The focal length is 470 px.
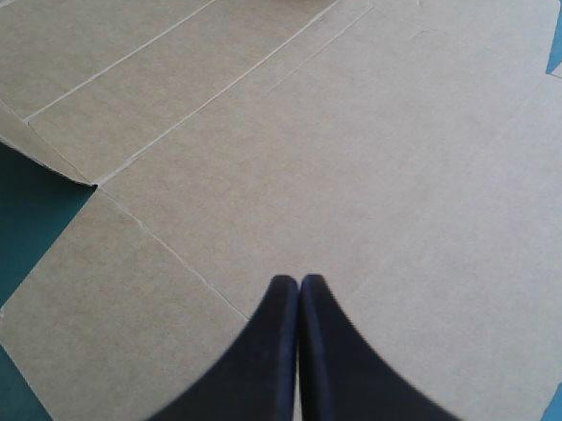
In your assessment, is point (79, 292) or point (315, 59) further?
point (315, 59)

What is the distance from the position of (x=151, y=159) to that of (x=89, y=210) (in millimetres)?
53

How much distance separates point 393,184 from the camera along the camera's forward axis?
30.4 centimetres

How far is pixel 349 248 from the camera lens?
0.925 feet

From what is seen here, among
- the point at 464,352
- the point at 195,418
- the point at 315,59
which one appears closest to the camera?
the point at 195,418

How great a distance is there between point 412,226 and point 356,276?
0.048m

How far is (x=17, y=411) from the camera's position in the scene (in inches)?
9.83

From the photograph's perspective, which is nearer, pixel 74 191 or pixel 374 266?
pixel 374 266

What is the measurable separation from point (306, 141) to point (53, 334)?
19.4 cm

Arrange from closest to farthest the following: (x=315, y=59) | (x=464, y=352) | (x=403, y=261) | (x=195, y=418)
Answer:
(x=195, y=418), (x=464, y=352), (x=403, y=261), (x=315, y=59)

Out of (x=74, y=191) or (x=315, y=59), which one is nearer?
(x=74, y=191)

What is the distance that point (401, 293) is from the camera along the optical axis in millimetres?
264

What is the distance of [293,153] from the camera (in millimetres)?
326

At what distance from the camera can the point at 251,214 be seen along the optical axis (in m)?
0.301

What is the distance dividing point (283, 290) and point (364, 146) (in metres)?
0.230

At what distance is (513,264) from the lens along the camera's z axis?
26.7 centimetres

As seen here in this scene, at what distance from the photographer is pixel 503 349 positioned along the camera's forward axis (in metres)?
0.244

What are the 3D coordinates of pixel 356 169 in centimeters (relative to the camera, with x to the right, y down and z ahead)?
(5.0, -2.7, 31.3)

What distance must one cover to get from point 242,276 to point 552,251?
177 mm

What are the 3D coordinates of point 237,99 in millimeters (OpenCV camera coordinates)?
(-33, -85, 360)

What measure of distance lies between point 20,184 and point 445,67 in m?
0.319

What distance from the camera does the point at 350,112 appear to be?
341 millimetres

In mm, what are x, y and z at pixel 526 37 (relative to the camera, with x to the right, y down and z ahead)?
(194, -136, 368)
